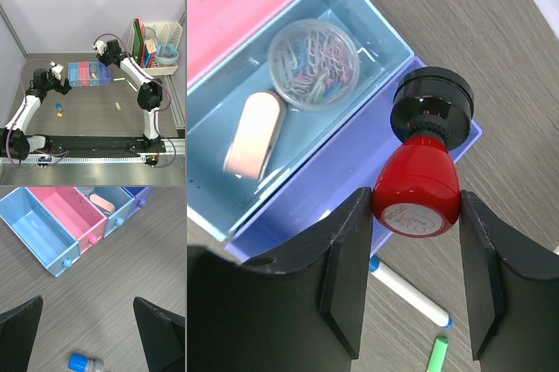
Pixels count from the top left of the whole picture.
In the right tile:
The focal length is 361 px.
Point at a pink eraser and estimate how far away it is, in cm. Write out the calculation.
Pixel: (252, 133)
Endpoints: (241, 175), (272, 92)
Size in pixels = √((272 - 241)² + (175 - 92)²) = 89 px
True size ≈ 6.2 cm
Distance from the camera = focal length · true size / size in pixels = 361 · 6.2 / 89 = 25.1 cm
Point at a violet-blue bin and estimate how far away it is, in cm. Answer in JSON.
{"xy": [344, 164], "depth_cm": 29.7}
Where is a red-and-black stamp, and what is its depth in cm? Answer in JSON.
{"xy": [418, 181], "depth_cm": 12.8}
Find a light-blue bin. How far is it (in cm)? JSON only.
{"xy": [197, 175], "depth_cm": 24.9}
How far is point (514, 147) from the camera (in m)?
0.352
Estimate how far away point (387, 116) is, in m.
0.308
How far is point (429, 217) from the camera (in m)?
0.132
